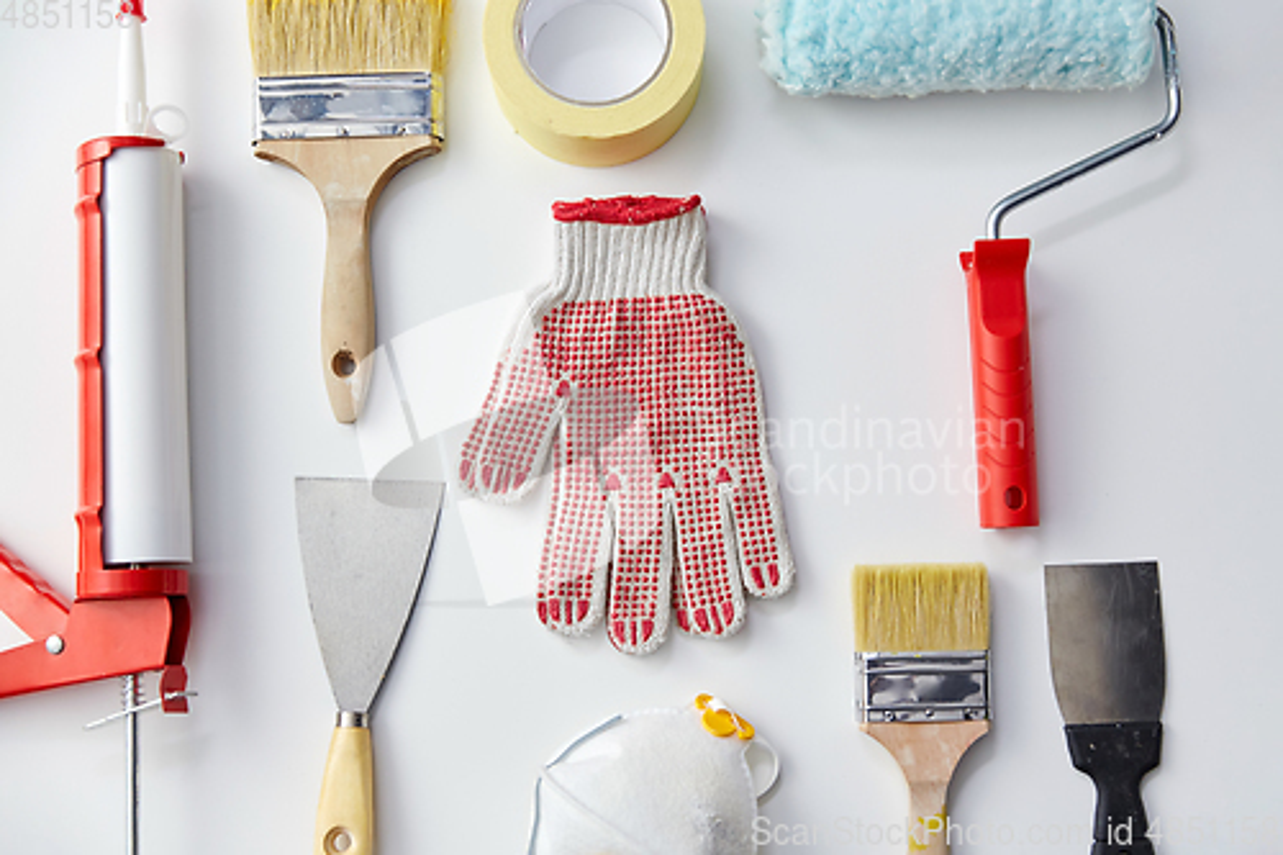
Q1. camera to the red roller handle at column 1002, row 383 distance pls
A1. 82.1 cm

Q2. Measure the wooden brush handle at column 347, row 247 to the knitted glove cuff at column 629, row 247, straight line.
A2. 14.8 cm

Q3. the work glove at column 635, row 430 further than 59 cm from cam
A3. yes

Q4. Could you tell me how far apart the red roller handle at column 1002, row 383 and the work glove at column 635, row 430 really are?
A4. 19.0 cm

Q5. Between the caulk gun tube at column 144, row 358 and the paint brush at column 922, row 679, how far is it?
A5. 43.0 cm

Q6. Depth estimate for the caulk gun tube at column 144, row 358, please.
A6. 81.7 cm

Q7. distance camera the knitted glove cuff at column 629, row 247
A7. 84.6 cm

